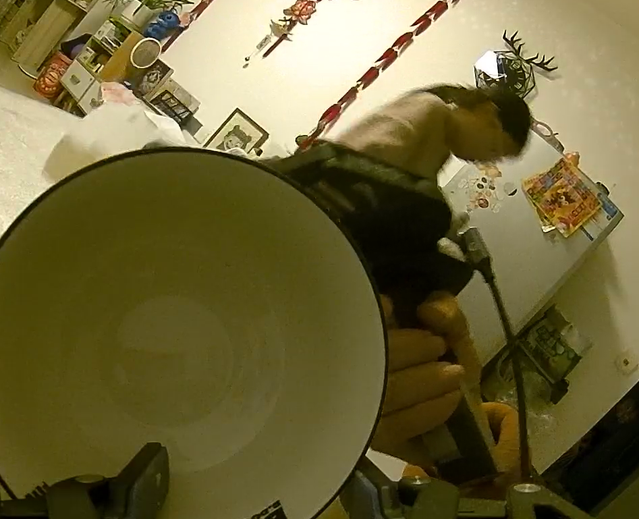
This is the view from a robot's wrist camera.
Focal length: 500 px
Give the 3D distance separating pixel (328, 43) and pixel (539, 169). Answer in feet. It comes to 5.2 feet.
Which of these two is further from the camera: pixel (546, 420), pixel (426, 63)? Pixel (426, 63) is further away.
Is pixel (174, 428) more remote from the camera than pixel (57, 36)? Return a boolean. False
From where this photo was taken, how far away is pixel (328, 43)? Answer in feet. The camera is 9.2 feet from pixel (328, 43).
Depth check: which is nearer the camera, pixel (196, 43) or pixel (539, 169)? Pixel (539, 169) is in front.
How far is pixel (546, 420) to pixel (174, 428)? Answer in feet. Just about 7.2 feet.
